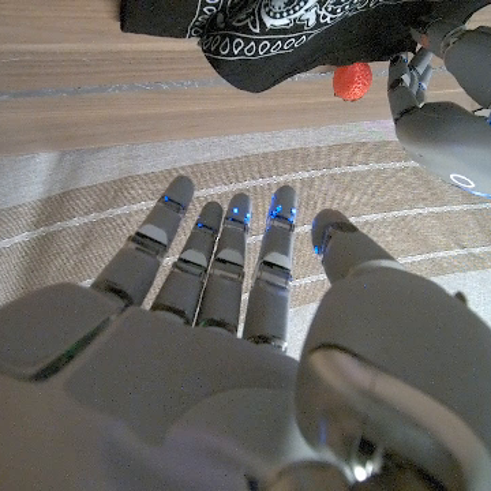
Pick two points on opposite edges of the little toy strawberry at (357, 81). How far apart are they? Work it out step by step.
Real size ≈ 4.2 cm
Edges: (333, 81), (371, 81)
Size in pixels = 371 - 333 = 38 px
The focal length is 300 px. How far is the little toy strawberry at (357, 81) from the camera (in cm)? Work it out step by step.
Distance = focal length * real size / size in pixels = 300 * 4.2 / 38 = 33.2 cm
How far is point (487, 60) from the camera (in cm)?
22.0
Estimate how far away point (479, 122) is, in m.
0.228
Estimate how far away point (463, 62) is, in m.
0.235
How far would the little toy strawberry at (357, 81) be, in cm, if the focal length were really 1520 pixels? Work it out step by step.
Distance = focal length * real size / size in pixels = 1520 * 4.2 / 38 = 168.0 cm
